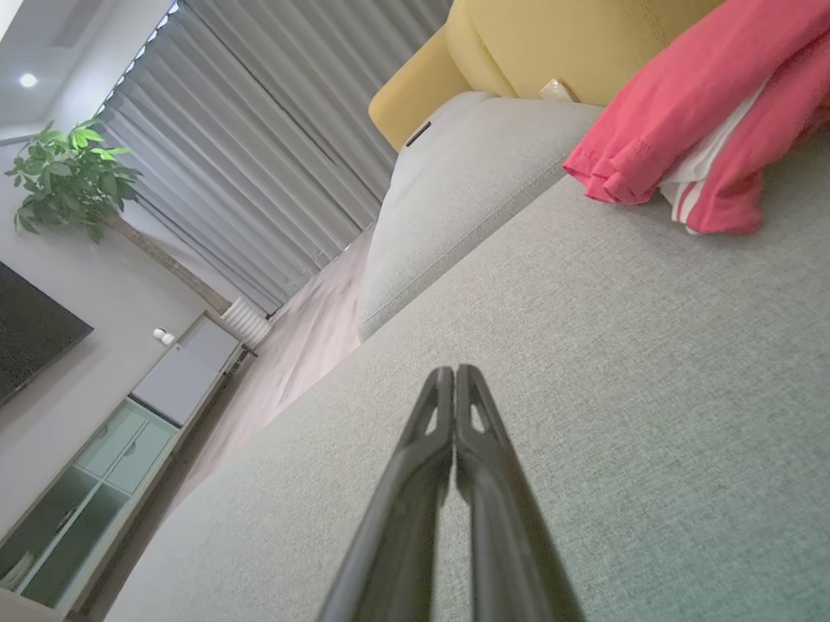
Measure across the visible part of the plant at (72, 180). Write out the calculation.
Actual size ≈ 71.5 cm
Edges: (31, 232), (99, 148)
Size in pixels = √((99 − 31)² + (232 − 148)²) = 108 px
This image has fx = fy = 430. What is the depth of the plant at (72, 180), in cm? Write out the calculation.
Depth = focal length × actual size ÷ size in pixels = 430 × 71.5 ÷ 108 = 284.7 cm
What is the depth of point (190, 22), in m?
3.027
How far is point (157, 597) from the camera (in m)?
0.397
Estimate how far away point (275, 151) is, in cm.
351.1
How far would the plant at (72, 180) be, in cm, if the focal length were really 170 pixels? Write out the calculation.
Depth = focal length × actual size ÷ size in pixels = 170 × 71.5 ÷ 108 = 112.5 cm
